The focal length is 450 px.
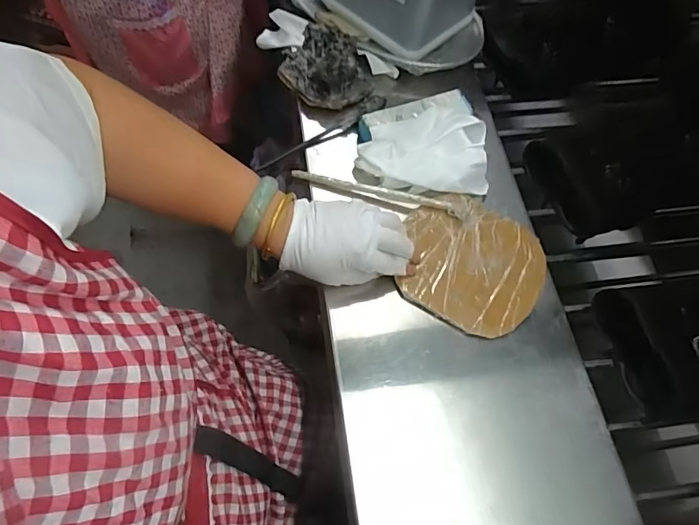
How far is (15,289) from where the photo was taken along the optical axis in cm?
18.2

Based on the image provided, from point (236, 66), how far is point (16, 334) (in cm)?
106.7

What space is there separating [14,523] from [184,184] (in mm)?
270

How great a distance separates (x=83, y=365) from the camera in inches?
7.47

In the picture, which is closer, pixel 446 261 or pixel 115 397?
pixel 115 397

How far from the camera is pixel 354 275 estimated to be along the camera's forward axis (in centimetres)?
43.5

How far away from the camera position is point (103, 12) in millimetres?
865

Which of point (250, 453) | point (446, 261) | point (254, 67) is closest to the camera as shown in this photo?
point (250, 453)

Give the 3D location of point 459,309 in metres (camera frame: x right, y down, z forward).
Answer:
(0.108, 0.049, 0.451)

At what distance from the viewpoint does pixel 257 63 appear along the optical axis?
3.560ft

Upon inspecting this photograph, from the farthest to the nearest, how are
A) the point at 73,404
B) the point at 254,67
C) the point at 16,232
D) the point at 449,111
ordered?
the point at 254,67 > the point at 449,111 > the point at 73,404 > the point at 16,232

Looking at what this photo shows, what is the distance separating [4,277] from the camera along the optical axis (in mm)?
175

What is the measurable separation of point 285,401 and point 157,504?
253 mm

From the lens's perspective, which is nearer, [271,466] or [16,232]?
[16,232]

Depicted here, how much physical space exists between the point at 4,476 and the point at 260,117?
1.132m

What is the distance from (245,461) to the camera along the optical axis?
1.292ft

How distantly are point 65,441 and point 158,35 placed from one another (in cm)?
92.2

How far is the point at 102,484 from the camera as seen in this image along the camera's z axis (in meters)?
0.202

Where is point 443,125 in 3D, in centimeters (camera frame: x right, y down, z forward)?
(10.7, -15.5, 53.9)

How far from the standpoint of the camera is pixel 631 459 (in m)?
0.647

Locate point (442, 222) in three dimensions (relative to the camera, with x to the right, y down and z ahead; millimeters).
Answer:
(100, -41, 498)

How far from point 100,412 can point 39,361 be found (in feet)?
0.140

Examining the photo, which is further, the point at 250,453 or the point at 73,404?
the point at 250,453
